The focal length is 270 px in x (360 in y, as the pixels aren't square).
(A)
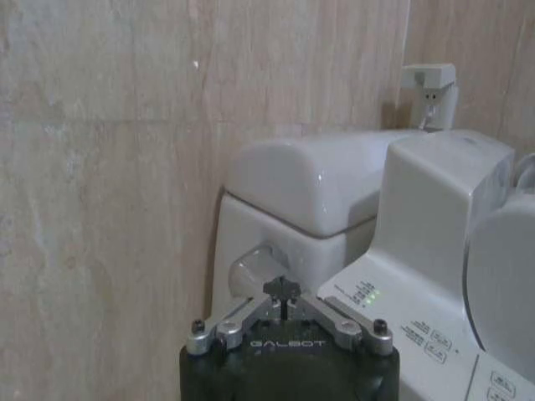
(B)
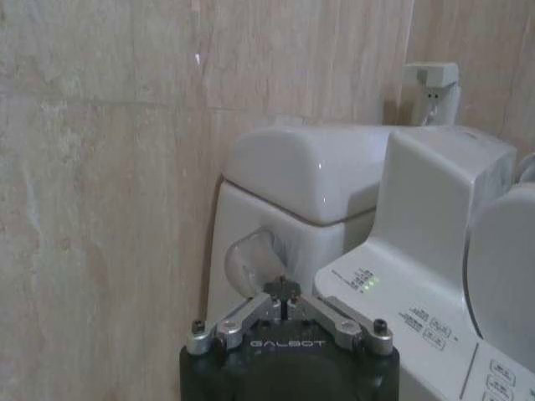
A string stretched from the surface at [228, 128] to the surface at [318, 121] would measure 8.6 inches.
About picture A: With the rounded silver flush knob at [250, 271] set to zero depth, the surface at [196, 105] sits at 3.5 inches.
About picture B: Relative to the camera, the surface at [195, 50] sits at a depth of 12.8 inches.
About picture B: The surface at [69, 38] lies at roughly 9.4 inches from the camera.
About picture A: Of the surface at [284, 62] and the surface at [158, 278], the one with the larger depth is the surface at [284, 62].
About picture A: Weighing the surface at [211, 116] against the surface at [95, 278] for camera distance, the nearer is the surface at [95, 278].
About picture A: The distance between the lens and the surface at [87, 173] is 10.4 inches.
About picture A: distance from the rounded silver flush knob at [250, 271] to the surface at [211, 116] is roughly 7.0 inches
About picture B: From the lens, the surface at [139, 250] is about 12.3 inches away.
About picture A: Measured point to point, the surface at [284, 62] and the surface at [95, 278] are 13.6 inches apart.
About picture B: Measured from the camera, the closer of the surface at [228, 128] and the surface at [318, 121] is the surface at [228, 128].
